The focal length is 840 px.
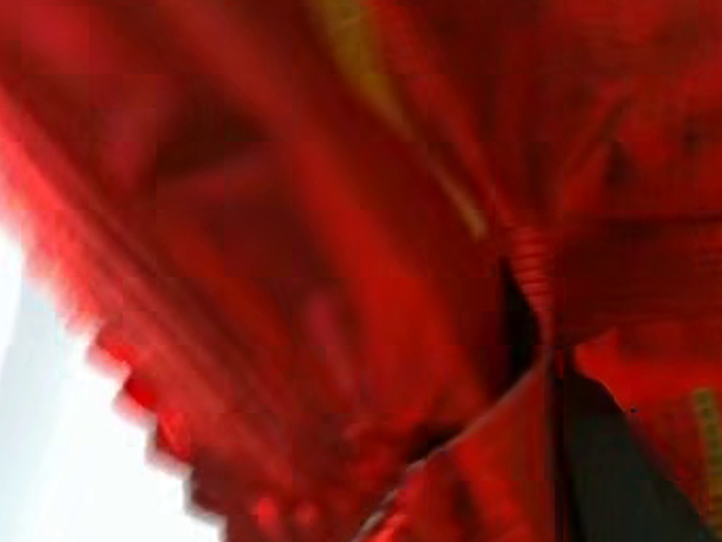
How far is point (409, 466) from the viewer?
66 mm

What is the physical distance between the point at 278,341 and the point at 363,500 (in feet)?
0.05

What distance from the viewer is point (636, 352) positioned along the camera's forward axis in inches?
3.84

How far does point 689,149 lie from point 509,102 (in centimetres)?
2.5

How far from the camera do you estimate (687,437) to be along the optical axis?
3.86 inches

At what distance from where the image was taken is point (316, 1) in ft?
0.24

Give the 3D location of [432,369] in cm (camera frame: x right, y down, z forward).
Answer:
(0.6, 0.8, 6.9)

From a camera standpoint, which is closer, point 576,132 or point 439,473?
point 439,473

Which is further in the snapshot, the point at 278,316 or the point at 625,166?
the point at 625,166

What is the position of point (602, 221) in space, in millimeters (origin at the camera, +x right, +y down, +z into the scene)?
(28, -6, 95)

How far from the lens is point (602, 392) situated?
0.280ft

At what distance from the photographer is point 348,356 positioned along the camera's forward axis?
6.7 cm

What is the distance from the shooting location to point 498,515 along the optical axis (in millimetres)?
63

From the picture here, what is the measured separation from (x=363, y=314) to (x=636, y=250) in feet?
0.14

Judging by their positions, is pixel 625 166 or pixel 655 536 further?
pixel 625 166

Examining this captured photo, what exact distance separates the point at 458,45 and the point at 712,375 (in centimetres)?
5.1

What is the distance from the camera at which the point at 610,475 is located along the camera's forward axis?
0.222 feet

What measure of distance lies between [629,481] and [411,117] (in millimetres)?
37

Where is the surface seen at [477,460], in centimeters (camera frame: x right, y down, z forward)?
(0.9, 1.5, 6.4)

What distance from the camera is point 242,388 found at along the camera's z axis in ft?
0.22

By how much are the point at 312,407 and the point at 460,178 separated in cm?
2.7
